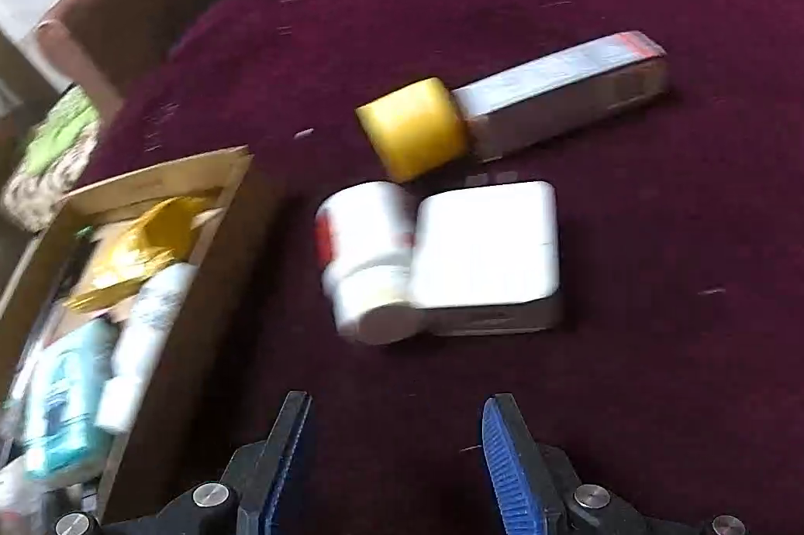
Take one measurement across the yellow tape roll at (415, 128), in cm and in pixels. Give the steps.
Real span ≈ 4.0 cm
Edge pixels: (396, 89), (435, 170)
Span in the image = √((435 - 396)² + (170 - 89)²) = 90 px
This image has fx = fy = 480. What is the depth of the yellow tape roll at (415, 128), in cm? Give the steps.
Distance from the camera = focal length × real span / span in the image = 480 × 4.0 / 90 = 21.3 cm
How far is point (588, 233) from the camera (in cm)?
17.5
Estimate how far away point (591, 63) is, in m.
0.18
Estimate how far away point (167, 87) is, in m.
0.43
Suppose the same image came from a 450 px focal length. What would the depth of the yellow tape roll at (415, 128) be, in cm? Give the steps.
Distance from the camera = focal length × real span / span in the image = 450 × 4.0 / 90 = 20.0 cm
